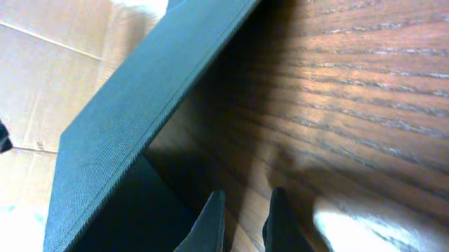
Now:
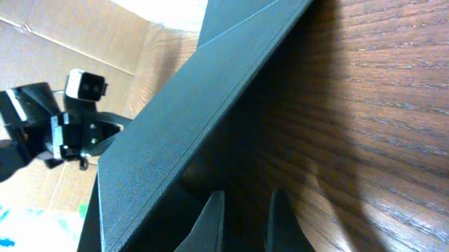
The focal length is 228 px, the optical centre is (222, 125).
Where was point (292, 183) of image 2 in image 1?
[234, 119]
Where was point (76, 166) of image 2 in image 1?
[47, 158]
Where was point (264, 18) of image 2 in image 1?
out of view
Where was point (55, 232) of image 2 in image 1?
[32, 227]
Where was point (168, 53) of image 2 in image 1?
[132, 30]
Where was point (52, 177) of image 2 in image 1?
[22, 171]
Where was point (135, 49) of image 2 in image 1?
[99, 31]
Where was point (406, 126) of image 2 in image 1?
[309, 51]
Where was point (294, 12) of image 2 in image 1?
out of view
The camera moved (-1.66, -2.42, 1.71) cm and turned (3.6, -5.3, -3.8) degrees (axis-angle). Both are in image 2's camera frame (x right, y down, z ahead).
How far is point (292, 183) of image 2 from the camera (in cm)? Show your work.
Same point in image 1: (234, 119)
Lens distortion: small
Without the rotation = (234, 119) rotated by (-3.6, 5.3, 3.8) degrees = (255, 135)
Disparity in y = 135 - 183 = -48 px
Pixels from centre = 135 - 125 = 10 px
Depth = (focal length * move down - pixels from centre * move ahead) / disparity = (228 * (-2.42) - 10 * 1.71) / (-48) = (-551.76 - 17.1) / (-48) = -568.86 / (-48) = 11.9 cm
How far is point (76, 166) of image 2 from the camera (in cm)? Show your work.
Same point in image 1: (47, 158)
Lens distortion: small
Without the rotation = (47, 158) rotated by (-3.6, 5.3, 3.8) degrees = (75, 160)
Disparity in y = 160 - 166 = -6 px, too small to triangulate
Depth: about 88.1 cm
